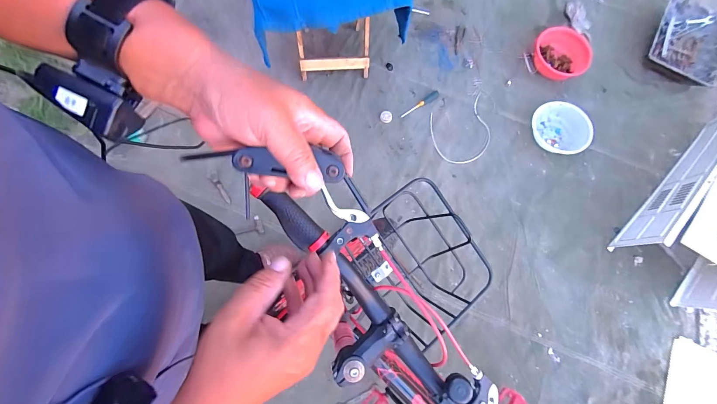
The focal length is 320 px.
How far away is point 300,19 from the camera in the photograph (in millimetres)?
1037

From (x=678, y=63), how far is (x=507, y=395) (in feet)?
5.364

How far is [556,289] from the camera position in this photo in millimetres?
1229

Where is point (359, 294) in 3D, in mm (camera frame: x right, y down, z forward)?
(1, 124, 429)

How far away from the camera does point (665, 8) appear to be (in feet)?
4.727

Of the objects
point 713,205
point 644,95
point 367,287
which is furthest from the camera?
point 644,95

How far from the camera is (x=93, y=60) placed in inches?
9.24

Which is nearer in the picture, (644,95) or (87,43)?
(87,43)

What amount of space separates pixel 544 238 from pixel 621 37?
1046 millimetres

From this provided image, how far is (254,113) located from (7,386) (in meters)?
0.204

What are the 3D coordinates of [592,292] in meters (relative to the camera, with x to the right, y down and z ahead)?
(0.885, 0.341, 1.220)

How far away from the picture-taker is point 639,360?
45.03 inches

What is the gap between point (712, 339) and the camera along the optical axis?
1.173 m

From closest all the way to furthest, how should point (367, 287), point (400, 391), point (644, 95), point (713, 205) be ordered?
point (367, 287), point (400, 391), point (713, 205), point (644, 95)

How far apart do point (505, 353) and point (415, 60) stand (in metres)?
1.272

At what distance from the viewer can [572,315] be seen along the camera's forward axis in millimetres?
1196

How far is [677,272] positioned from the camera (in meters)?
1.238

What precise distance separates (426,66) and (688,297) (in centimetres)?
134.5

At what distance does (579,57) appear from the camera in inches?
55.41

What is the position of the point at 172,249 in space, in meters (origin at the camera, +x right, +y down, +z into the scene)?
(-0.202, 0.051, 0.349)

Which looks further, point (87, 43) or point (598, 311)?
point (598, 311)

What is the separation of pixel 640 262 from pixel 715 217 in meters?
0.273

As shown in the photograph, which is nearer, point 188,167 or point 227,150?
point 227,150
